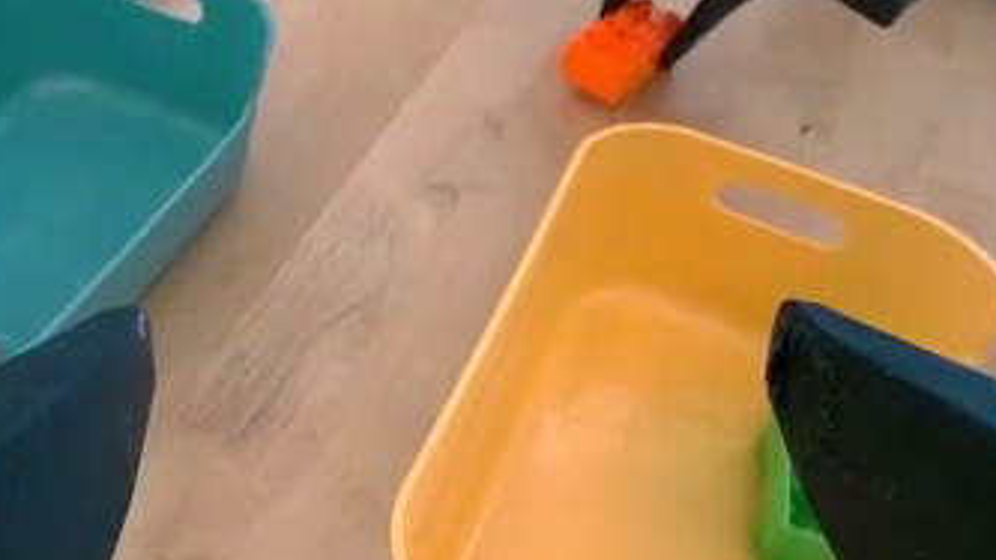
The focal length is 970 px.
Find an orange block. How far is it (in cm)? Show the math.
Pixel: (611, 55)
Endpoints: (576, 85), (672, 13)
Apparent span = √((672 − 576)² + (85 − 13)²) = 120 px
Real span ≈ 6.0 cm
Depth = focal length × real span / apparent span = 970 × 6.0 / 120 = 48.5 cm
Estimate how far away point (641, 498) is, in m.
0.328
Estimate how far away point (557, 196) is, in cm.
31.5
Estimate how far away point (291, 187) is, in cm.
42.2
